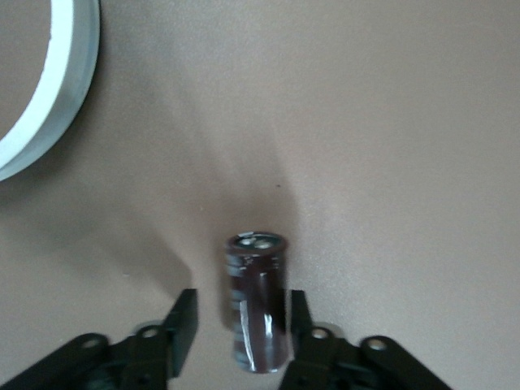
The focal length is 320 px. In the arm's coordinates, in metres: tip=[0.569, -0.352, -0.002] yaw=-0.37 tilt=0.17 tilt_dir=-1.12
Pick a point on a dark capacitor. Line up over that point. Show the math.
Dark capacitor: at (257, 301)
Spot straight below the gripper: (242, 317)
Offset right in the picture ≈ 0.006 m
Offset up in the picture ≈ 0.024 m
Picture right, in the arm's axes = (cos(yaw), sin(yaw)) = (cos(-0.37), sin(-0.37)) = (0.932, -0.362)
Picture up, in the arm's axes = (-sin(yaw), cos(yaw)) = (0.362, 0.932)
Move = offset right × picture right + offset up × picture up = 0.006 × (0.932, -0.362) + 0.024 × (0.362, 0.932) = (0.014, 0.020) m
New position = tip + move = (0.569, -0.352) + (0.014, 0.020) = (0.583, -0.332) m
Distance to move = √(0.014² + 0.020²) = 0.024 m
Lined up before the move (within 0.02 m)? 0.024 ≥ 0.02, so no
